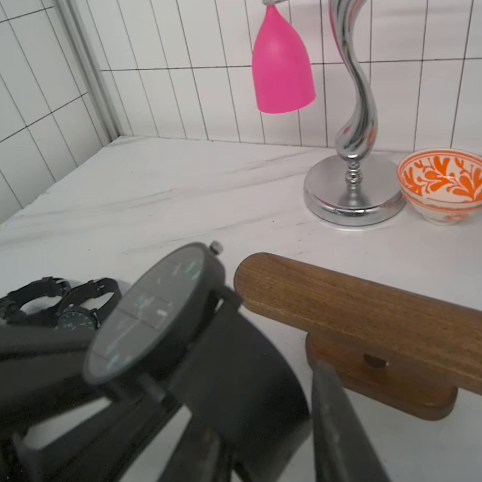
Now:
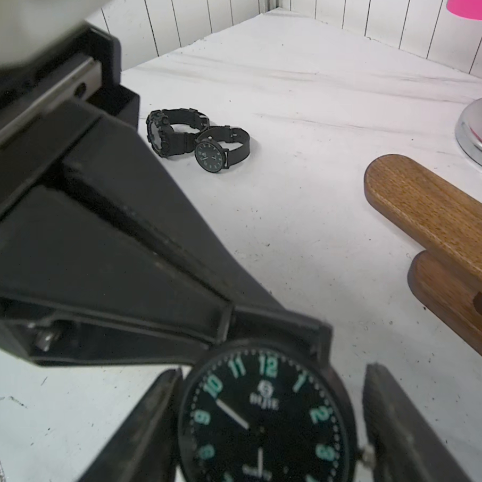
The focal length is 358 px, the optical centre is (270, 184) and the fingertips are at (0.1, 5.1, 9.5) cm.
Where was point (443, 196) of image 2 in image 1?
[304, 278]
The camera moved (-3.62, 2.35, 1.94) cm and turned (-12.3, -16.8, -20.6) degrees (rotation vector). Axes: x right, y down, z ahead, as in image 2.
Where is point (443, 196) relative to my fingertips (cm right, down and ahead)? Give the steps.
In image 1: (304, 278)
Lens distortion: small
Corrected for the turn = (304, 278) rotated by (12.3, 16.8, 20.6) degrees = (387, 228)
Parallax in x = 387 - 443 = -56 px
Pixels from centre = 387 - 270 = 117 px
Depth = (focal length * move right - pixels from centre * move ahead) / parallax = (358 * (-3.62) - 117 * 1.94) / (-56) = (-1295.96 - 226.98) / (-56) = -1522.94 / (-56) = 27.2 cm
Right of the camera = (x - centre x) * depth / focal length = (443 - 270) * 27.2 / 358 = 13.1 cm
Down from the camera = (y - centre y) * depth / focal length = (196 - 184) * 27.2 / 358 = 0.9 cm
From the fingertips = (right, down, depth) - fingertips = (13.1, 0.9, 27.2) - (0.1, 5.1, 9.5) = (13.0, -4.2, 17.7) cm
Between the fingers? no
